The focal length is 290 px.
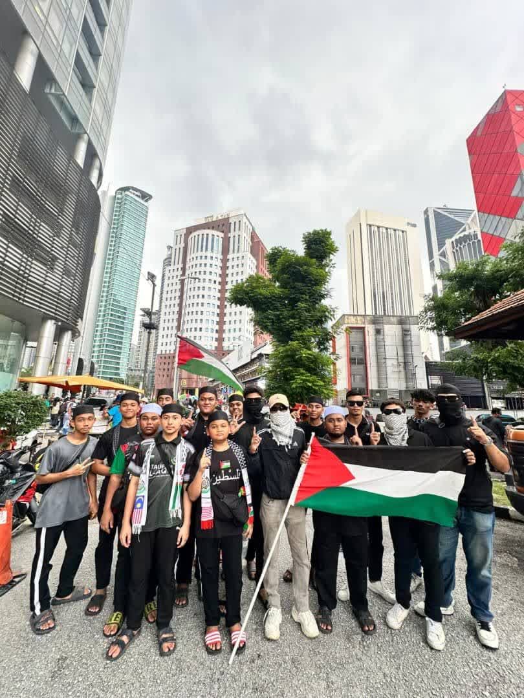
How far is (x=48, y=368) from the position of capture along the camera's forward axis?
71.8 feet

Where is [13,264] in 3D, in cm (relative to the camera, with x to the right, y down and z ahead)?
(-1468, -500, 1733)

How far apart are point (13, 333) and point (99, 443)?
80.7 feet

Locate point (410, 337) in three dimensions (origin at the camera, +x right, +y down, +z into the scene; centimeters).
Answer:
(2649, -214, 5225)

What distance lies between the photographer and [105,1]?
2817cm

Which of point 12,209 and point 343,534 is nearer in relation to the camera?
point 343,534

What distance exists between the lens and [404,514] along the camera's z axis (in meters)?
2.81

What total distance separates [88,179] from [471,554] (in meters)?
31.3

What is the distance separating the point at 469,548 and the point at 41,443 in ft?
29.2

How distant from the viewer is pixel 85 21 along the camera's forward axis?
25109 millimetres

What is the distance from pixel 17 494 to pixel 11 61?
90.5 feet

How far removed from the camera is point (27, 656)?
2.26 m

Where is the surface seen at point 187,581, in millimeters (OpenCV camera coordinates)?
(-802, 2518, 3170)

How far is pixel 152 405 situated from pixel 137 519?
108 centimetres

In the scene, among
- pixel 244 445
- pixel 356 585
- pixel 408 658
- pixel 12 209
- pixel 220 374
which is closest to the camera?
pixel 408 658

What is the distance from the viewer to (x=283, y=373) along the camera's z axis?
16.2 meters

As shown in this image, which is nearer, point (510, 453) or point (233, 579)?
point (233, 579)

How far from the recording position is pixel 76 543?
2.94 metres

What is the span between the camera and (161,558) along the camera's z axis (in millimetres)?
2568

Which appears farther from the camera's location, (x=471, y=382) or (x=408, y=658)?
(x=471, y=382)

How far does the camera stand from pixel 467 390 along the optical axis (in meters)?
47.0

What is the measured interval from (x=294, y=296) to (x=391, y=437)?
1467 cm

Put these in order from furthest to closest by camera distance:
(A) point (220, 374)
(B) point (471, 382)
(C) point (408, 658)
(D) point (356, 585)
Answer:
(B) point (471, 382), (A) point (220, 374), (D) point (356, 585), (C) point (408, 658)
